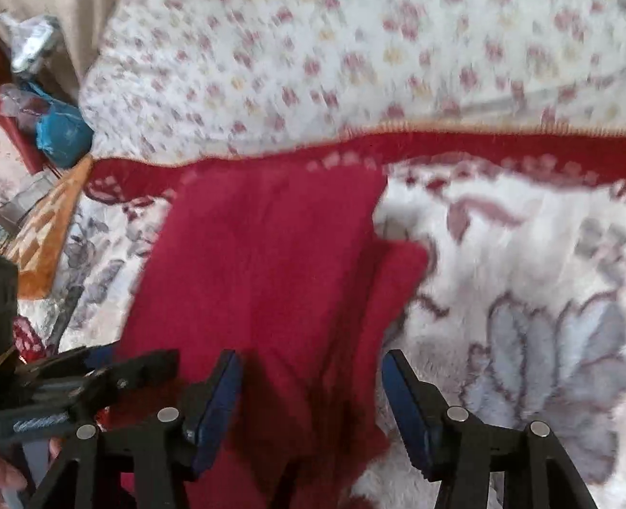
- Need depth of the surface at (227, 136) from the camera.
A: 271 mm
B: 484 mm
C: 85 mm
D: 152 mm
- B
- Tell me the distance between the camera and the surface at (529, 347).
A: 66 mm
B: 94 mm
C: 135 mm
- C
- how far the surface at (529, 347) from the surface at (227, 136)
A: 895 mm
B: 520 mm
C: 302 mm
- B
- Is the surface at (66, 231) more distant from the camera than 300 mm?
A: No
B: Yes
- B
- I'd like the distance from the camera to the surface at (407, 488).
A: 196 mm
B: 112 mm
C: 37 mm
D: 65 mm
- B
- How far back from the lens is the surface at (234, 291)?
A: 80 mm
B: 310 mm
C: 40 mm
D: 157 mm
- D
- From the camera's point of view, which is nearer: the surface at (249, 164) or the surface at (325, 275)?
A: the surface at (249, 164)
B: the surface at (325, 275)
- B
